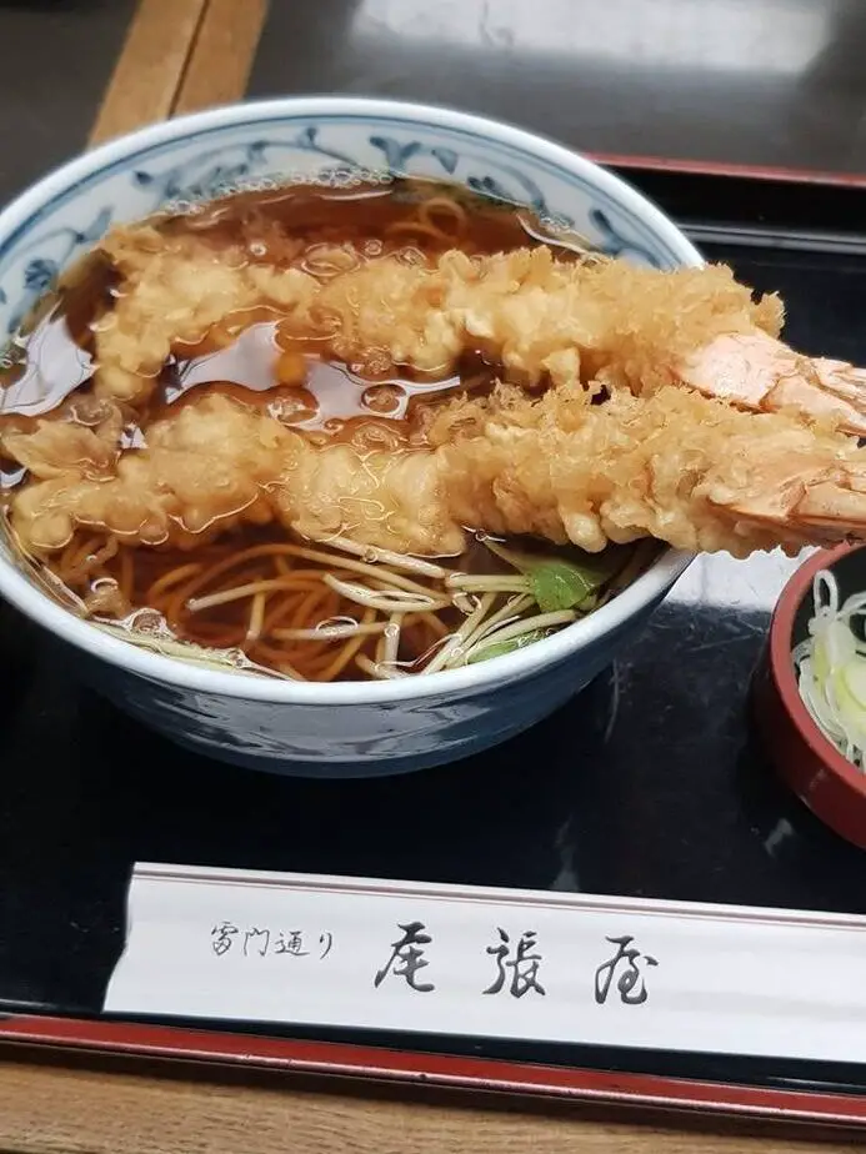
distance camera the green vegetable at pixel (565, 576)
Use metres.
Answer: 0.403
